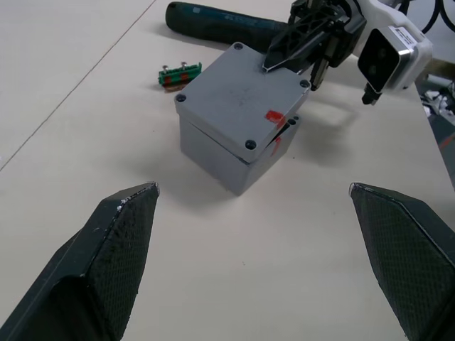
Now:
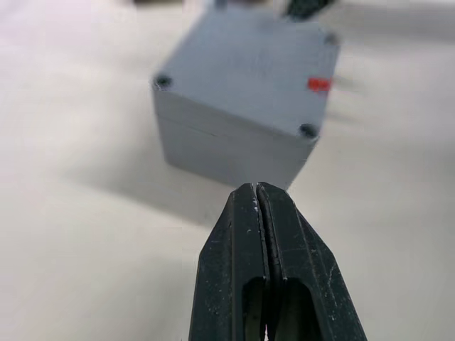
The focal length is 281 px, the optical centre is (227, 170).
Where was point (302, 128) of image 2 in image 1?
moved
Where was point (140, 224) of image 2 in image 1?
[195, 272]
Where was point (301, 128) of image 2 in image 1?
moved
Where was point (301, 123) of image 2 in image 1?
moved
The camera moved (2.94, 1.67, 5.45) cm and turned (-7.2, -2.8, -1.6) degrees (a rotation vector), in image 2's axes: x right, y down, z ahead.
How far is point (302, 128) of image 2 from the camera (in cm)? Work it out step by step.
Same point in image 1: it moved, so can't triangulate
Depth ≈ 11.2 cm
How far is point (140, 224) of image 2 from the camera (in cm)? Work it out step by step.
Same point in image 1: (195, 272)
Lens distortion: small
With the camera's turn undone = (195, 272) rotated by (7.2, 2.8, 1.6) degrees = (208, 233)
Shift in x = 208 - 140 = 68 px
Pixels from centre = 208 - 227 = -19 px
Depth = (focal length * move right - pixels from centre * move ahead) / shift = (281 * 2.94 - (-19) * 5.45) / 68 = (826.14 - (-103.55)) / 68 = 929.69 / 68 = 13.7 cm
